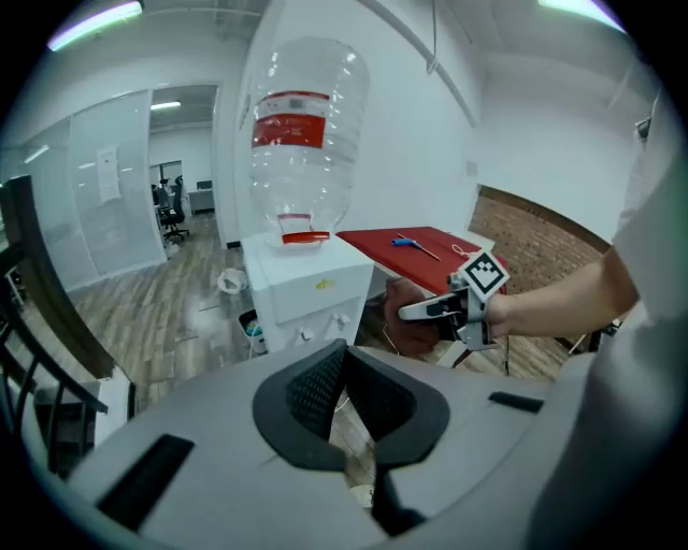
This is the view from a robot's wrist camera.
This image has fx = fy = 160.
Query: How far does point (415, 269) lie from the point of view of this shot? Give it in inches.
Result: 24.4 inches
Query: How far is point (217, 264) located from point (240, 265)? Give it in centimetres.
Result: 32.6 centimetres
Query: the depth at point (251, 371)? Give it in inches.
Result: 2.5 inches
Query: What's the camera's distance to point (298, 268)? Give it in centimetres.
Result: 32.2 centimetres
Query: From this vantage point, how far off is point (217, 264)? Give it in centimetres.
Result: 174.8 centimetres
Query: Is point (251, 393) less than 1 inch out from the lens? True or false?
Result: false
